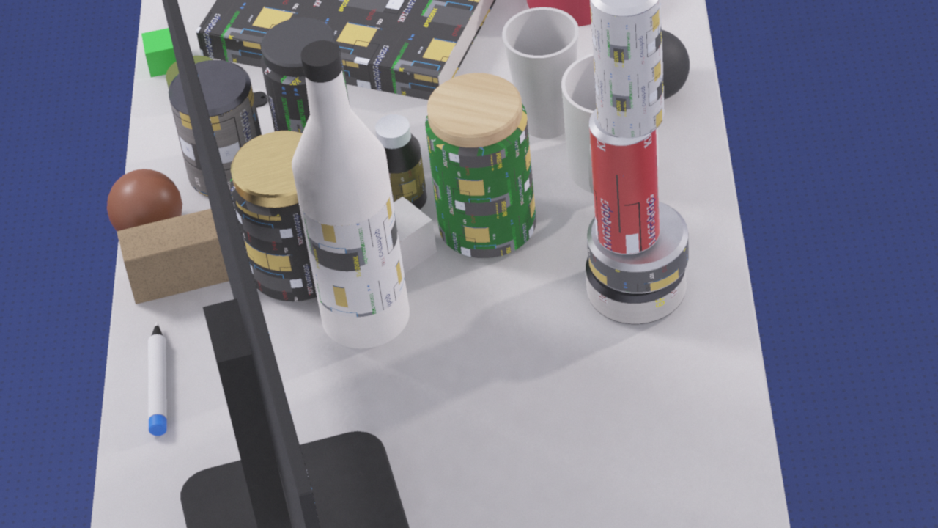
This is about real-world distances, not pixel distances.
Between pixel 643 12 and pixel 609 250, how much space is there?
0.857 ft

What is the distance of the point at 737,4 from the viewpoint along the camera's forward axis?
3.48 meters

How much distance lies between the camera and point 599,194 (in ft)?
6.17

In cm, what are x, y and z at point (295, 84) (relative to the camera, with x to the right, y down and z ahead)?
(-15.1, -15.6, 201.1)

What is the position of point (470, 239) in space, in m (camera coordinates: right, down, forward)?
(0.002, -0.021, 2.006)

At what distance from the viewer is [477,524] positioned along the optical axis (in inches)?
72.08

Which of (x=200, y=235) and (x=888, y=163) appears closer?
(x=200, y=235)

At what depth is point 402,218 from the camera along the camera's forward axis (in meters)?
2.01

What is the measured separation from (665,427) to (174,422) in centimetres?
40.7

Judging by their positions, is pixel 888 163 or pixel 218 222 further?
pixel 888 163

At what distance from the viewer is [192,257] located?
200.3cm

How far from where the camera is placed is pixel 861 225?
10.320 feet

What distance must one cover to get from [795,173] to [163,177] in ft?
4.54

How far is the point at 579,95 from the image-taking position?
207.2 cm

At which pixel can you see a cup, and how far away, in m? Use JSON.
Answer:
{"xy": [541, 64], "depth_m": 2.047}

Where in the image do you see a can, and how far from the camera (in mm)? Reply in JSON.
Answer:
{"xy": [624, 190], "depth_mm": 1861}

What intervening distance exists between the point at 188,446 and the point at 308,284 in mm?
181

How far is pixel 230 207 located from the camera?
4.805 ft

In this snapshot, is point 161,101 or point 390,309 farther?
point 161,101
